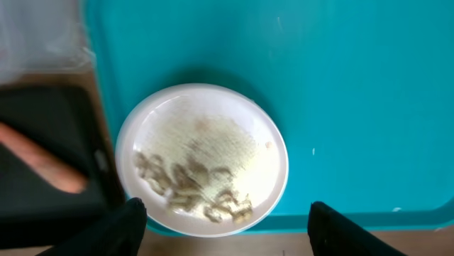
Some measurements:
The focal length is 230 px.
Operator: Turning the image 90 degrees counterclockwise, in which half would the tray at (341, 64) land, bottom or top?
(A) top (B) bottom
Robot: A
Operator: Which way should a virtual pan shift the view, right or left, so that the tray at (341, 64) drifts toward the edge?
(A) right (B) left
Robot: B
